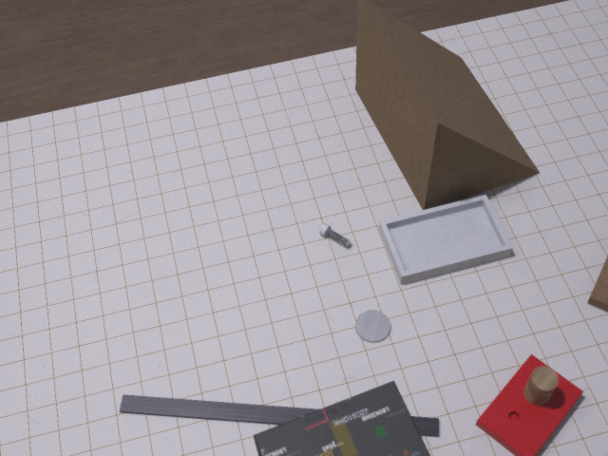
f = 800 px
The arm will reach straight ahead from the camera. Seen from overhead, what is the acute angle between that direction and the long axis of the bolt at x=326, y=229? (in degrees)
50°.
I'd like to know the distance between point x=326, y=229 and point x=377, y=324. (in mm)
87 millimeters.
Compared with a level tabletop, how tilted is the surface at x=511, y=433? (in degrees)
0°.
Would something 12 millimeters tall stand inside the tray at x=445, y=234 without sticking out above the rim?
Nope.
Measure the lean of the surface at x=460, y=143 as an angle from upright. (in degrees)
0°.
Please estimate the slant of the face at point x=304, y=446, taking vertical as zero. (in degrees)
90°.
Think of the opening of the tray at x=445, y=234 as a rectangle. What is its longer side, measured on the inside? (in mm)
80 millimeters.
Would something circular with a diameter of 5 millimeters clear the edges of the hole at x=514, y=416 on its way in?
Yep.
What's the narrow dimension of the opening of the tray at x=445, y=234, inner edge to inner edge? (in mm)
44 millimeters.
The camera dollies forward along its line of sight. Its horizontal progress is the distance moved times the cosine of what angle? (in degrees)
56°.
